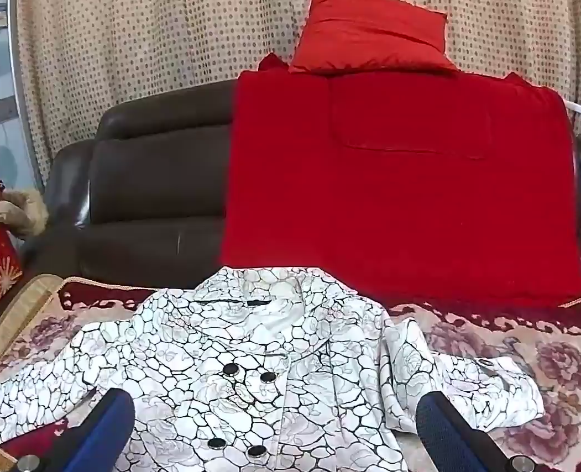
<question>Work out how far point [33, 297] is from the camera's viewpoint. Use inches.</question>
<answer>26.5</answer>
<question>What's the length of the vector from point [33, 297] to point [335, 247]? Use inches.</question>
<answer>29.8</answer>
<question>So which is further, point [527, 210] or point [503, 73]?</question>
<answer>point [503, 73]</answer>
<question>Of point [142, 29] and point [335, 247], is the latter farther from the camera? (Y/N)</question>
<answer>N</answer>
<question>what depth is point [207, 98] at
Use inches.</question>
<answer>32.5</answer>
